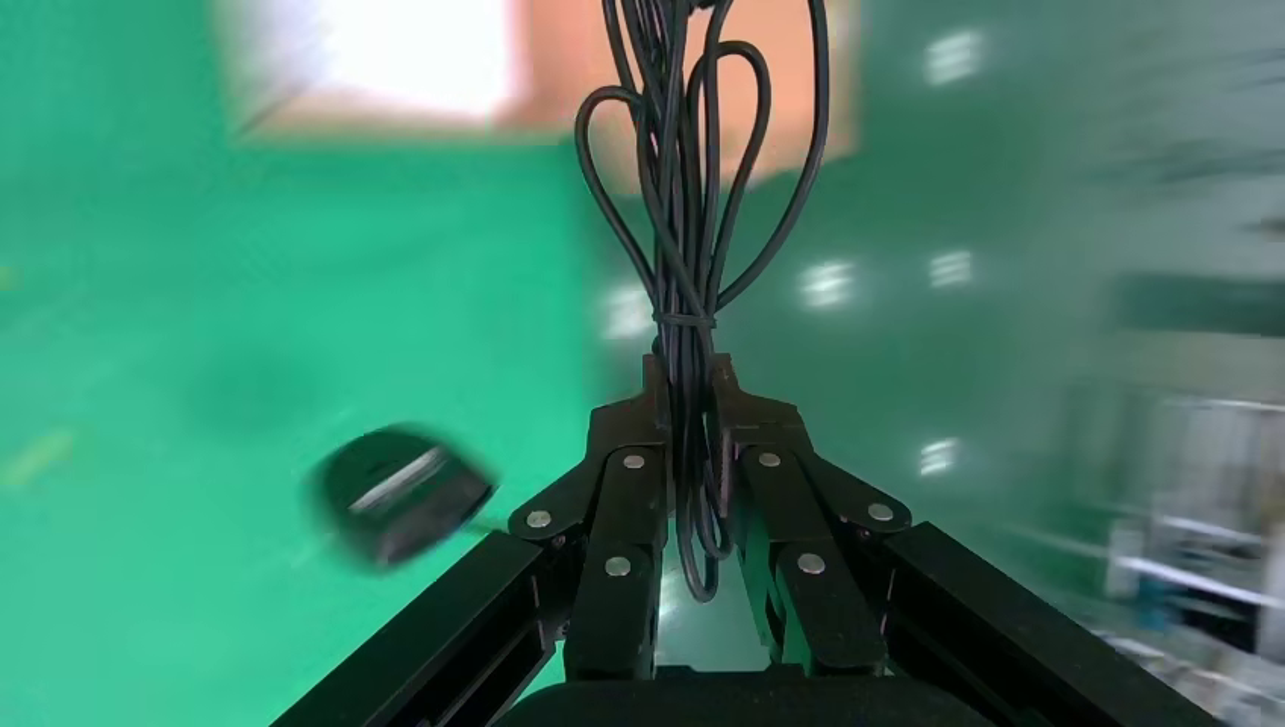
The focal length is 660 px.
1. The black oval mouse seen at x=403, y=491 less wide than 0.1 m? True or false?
True.
